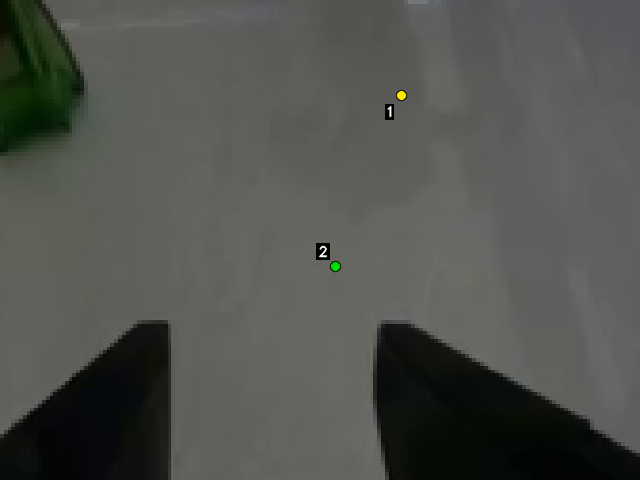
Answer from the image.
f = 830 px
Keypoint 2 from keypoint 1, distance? The real-world distance between keypoint 2 and keypoint 1 is approximately 10.8 cm.
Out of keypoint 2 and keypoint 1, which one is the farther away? Given keypoint 2 and keypoint 1, the farther one from the lens is keypoint 1.
